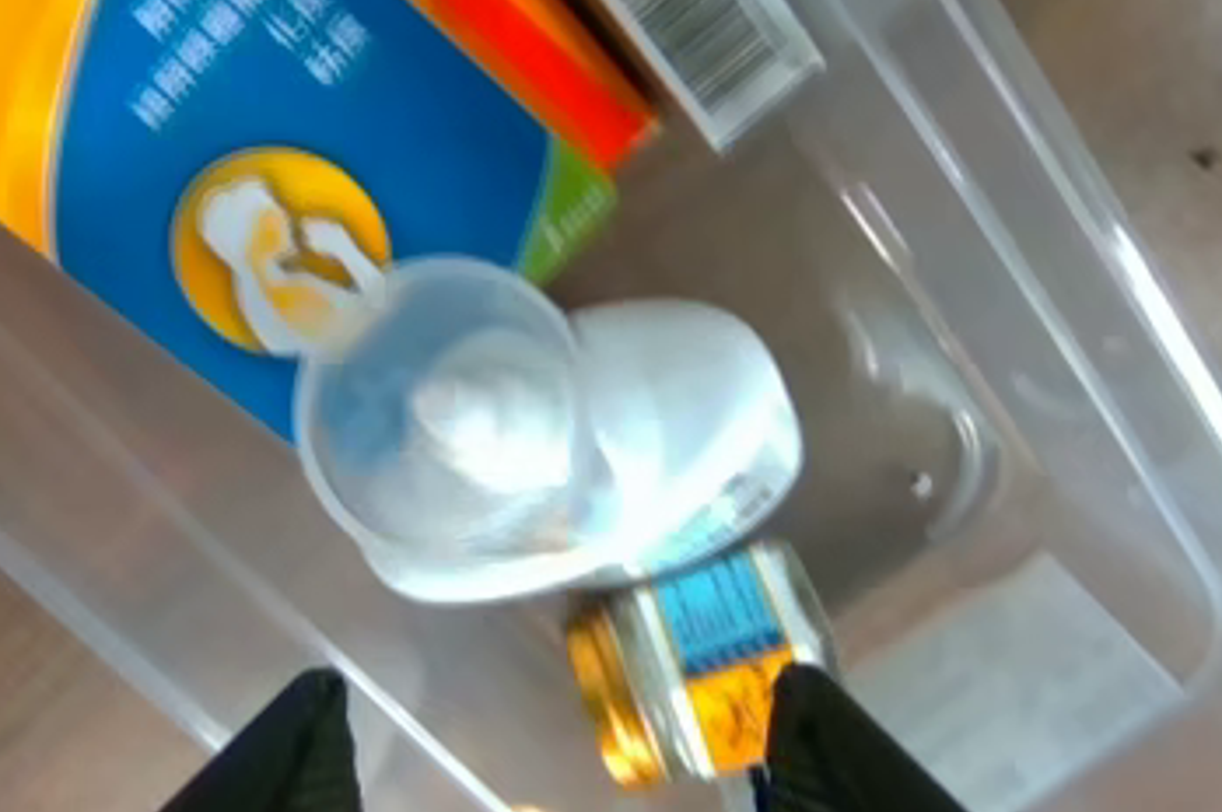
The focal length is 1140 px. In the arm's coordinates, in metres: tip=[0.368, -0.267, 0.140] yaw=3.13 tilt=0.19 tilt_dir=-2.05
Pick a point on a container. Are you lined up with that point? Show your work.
Container: at (1108, 652)
Where the gripper would land: (505, 289)
Gap right in the picture ≈ 0.113 m
Gap up in the picture ≈ -0.061 m
Picture right, in the arm's axes = (cos(yaw), sin(yaw)) = (cos(3.13), sin(3.13)) = (-1.000, 0.012)
Picture up, in the arm's axes = (-sin(yaw), cos(yaw)) = (-0.012, -1.000)
Move = gap right × picture right + gap up × picture up = 0.113 × (-1.000, 0.012) + (-0.061) × (-0.012, -1.000) = (-0.112, 0.062) m
Target = tip + move = (0.368, -0.267) + (-0.112, 0.062) = (0.256, -0.205) m
Length of the move = √((-0.112)² + 0.062²) = 0.128 m
Lined up (within 0.02 m)? 0.128 ≥ 0.02, so no
